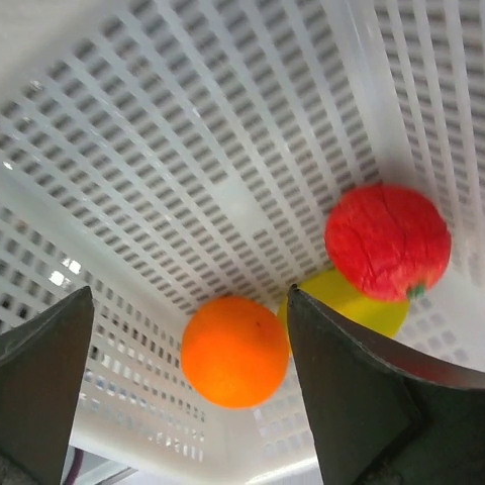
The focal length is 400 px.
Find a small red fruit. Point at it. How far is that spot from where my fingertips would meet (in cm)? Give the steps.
Where the fingertips would meet: pixel (189, 298), depth ≈ 14.9 cm
Small red fruit: pixel (386, 240), depth ≈ 21.2 cm
Forward = object depth − fingertip depth = 21.2 − 14.9 = 6.3 cm
Right of the fingertips ≈ 10.5 cm
Down from the fingertips ≈ -2.2 cm
Total distance = √(forward² + right² + down²) = √(6.3² + 10.5² + (-2.2)²) = 12.4 cm
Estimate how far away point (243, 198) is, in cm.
24.5
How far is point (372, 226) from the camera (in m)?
0.217
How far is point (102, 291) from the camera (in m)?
0.259
